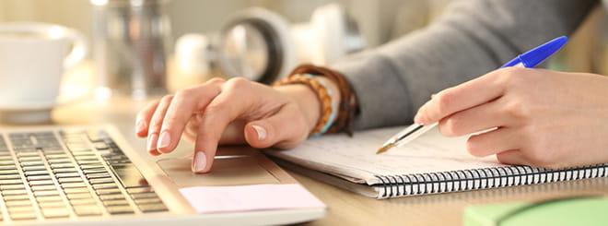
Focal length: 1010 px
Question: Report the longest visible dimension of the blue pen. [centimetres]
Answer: 14.2

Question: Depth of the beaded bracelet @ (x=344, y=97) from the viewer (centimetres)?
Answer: 80.0

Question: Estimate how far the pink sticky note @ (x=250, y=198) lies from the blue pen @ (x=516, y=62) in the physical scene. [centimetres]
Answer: 21.4

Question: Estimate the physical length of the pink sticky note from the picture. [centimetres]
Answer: 7.3

